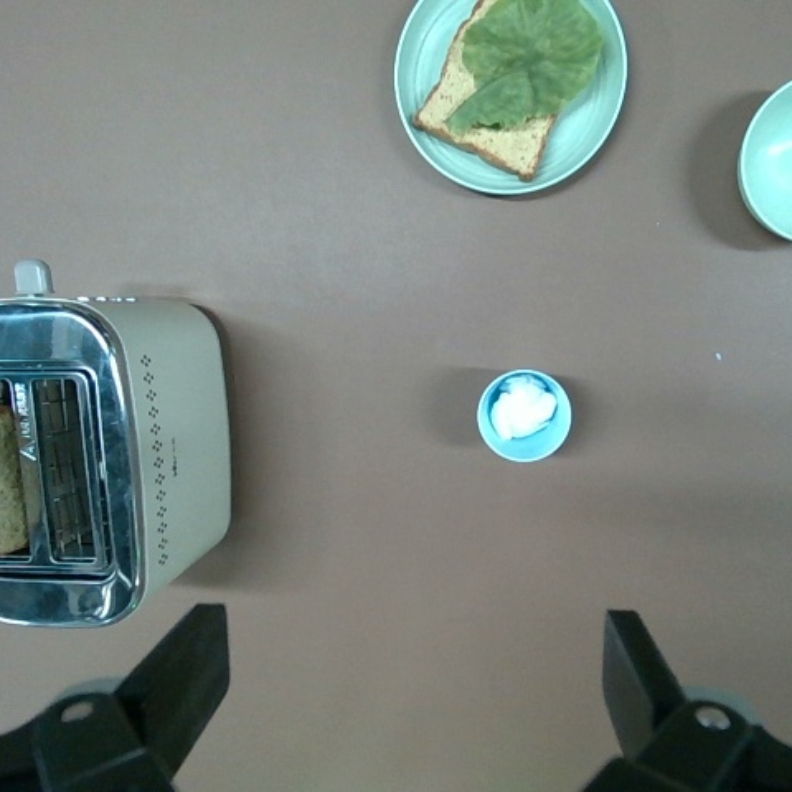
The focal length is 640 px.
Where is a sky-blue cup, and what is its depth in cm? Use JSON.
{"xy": [538, 446], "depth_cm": 55.2}
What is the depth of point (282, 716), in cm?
68.0
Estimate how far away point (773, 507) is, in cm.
60.2
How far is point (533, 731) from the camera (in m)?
0.66
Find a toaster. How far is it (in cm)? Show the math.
Pixel: (109, 380)
Opposite edges: (70, 298), (98, 624)
Size in the image = √((98 − 70)² + (624 − 298)²) = 327 px
Physical size ≈ 25.2 cm
Depth = focal length × physical size ÷ size in the image = 640 × 25.2 ÷ 327 = 49.3 cm
